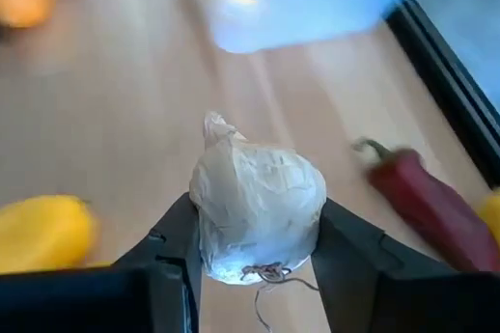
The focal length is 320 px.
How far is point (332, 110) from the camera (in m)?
0.263
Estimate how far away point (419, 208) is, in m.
0.208
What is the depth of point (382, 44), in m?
0.304
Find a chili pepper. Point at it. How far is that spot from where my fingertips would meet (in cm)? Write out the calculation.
Where the fingertips would meet: at (255, 211), depth ≈ 10.9 cm
Chili pepper: at (426, 202), depth ≈ 20.4 cm
Forward = object depth - fingertip depth = 20.4 - 10.9 = 9.5 cm
Right of the fingertips ≈ 12.1 cm
Down from the fingertips ≈ 1.0 cm
Distance = √(forward² + right² + down²) = √(9.5² + 12.1² + 1.0²) = 15.4 cm
